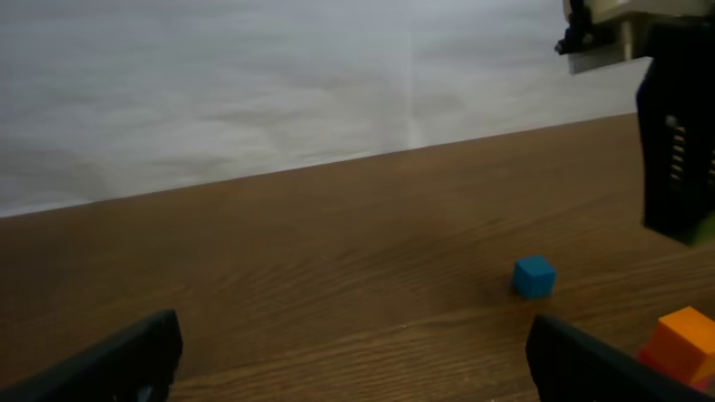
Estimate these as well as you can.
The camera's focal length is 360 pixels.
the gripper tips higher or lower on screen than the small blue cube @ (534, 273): lower
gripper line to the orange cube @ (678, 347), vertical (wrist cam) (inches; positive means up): -4.3
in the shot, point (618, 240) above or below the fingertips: above
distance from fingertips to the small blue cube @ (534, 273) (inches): 11.3
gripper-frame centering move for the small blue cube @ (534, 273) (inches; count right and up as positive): 6.1, -5.1
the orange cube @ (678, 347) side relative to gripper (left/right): right
